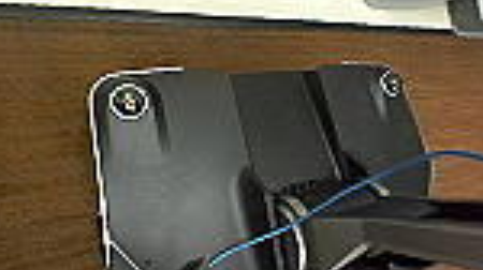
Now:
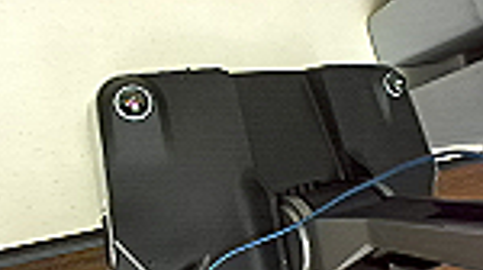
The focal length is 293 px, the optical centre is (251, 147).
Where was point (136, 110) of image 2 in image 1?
[132, 110]
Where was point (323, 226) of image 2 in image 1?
[319, 226]
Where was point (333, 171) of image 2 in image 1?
[329, 171]
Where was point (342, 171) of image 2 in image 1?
[339, 171]
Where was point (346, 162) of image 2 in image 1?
[342, 162]
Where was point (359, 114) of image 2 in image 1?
[355, 114]
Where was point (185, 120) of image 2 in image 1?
[181, 120]
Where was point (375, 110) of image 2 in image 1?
[371, 111]
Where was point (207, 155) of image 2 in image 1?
[203, 155]
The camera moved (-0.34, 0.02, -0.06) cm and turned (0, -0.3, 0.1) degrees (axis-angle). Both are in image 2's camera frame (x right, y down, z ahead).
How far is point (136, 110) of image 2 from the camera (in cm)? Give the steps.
In image 1: (132, 110)
Lens distortion: small
With the camera's turn undone = (132, 110) rotated by (0, 0.3, -0.1) degrees = (134, 110)
Shift in x = 134 - 136 = -2 px, too small to triangulate
Depth ≈ 43.4 cm
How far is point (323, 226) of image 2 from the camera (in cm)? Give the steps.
In image 1: (319, 226)
Lens distortion: small
With the camera's turn undone = (319, 226) rotated by (0, 0.3, -0.1) degrees = (321, 226)
Shift in x = 321 - 323 = -2 px, too small to triangulate
Depth ≈ 36.4 cm
